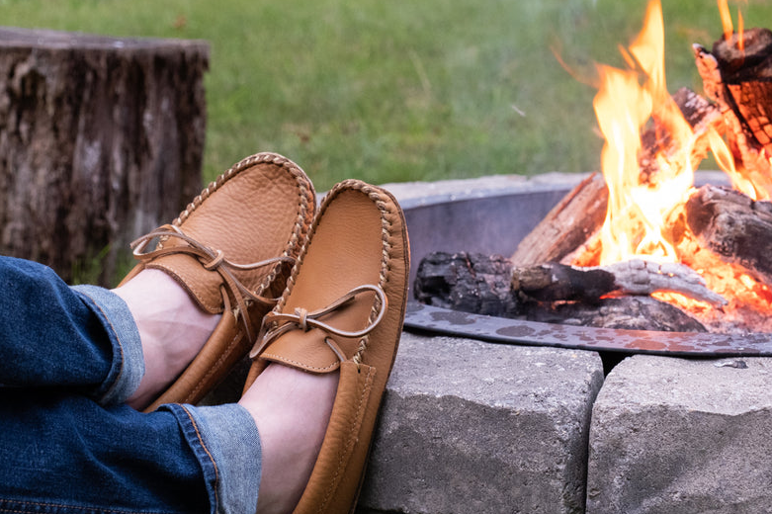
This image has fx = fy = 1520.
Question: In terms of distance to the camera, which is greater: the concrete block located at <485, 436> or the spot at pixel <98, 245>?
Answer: The spot at pixel <98, 245>.

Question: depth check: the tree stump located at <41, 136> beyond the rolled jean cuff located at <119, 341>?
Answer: Yes.

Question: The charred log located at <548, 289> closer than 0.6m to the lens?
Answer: No.

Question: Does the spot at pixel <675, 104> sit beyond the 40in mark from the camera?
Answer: Yes.

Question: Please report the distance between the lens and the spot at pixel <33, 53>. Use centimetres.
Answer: 200.1cm.

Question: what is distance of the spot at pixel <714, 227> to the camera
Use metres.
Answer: 1.467m.

